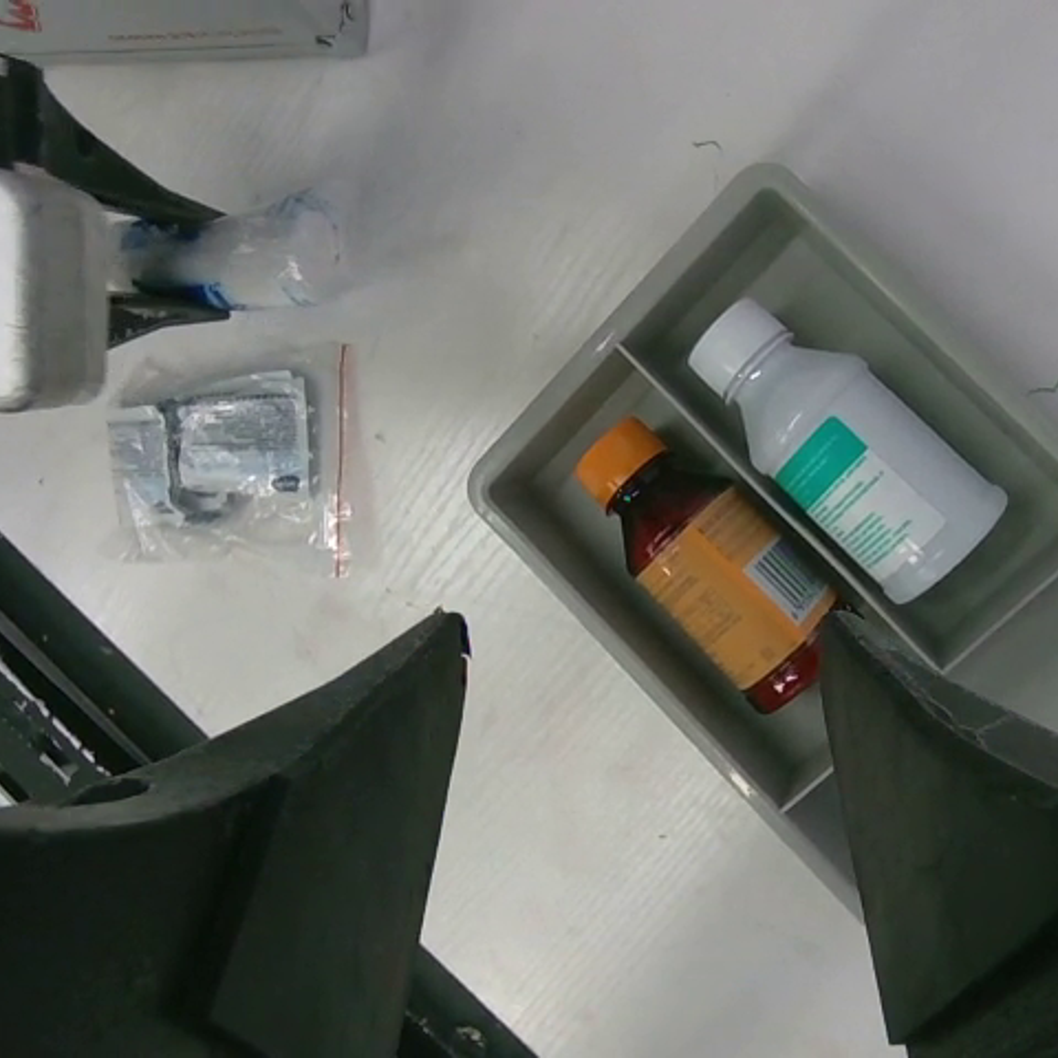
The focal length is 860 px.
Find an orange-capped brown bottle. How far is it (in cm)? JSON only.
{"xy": [704, 552], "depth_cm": 25.6}
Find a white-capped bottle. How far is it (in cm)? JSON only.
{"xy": [869, 472], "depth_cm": 24.1}
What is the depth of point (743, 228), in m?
0.268
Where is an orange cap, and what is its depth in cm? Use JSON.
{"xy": [631, 446], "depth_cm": 27.0}
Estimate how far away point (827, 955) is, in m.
0.303
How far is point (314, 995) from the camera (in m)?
0.082
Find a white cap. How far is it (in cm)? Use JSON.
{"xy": [748, 329], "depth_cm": 25.6}
